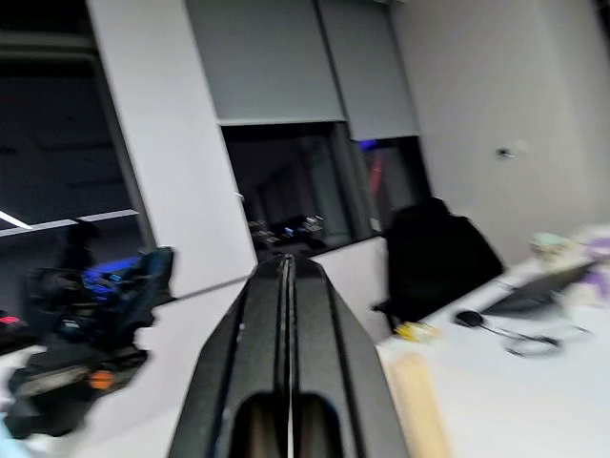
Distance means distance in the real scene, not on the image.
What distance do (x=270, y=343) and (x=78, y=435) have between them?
236mm

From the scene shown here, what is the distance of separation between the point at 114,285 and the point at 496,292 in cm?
116.5

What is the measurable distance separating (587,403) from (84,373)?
2.237ft

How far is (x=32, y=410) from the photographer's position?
18.0 centimetres

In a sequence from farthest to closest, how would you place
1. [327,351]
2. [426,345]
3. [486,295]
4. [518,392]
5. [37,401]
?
[486,295]
[426,345]
[518,392]
[37,401]
[327,351]

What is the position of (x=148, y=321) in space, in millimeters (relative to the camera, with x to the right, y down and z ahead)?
(-105, 53, 205)

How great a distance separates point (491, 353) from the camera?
0.669 m

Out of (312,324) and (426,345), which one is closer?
(312,324)

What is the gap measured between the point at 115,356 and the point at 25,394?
0.171 ft

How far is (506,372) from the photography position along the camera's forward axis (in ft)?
1.931

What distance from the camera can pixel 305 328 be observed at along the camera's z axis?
0.064 meters

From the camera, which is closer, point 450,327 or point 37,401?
point 37,401

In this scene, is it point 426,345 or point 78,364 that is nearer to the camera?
point 78,364

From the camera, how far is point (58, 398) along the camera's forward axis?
0.184 meters

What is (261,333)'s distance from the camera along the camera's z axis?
0.064 m

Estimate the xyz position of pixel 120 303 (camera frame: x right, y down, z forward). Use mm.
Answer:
(-122, 40, 200)

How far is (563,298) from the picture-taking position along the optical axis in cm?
80.0

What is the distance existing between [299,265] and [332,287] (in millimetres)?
12

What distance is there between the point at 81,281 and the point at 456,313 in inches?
36.89

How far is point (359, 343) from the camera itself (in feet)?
0.205

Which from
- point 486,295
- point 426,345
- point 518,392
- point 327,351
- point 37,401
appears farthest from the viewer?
point 486,295

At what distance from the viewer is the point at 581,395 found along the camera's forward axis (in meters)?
0.474

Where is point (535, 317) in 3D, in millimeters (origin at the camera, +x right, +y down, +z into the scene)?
(645, 191, 782)
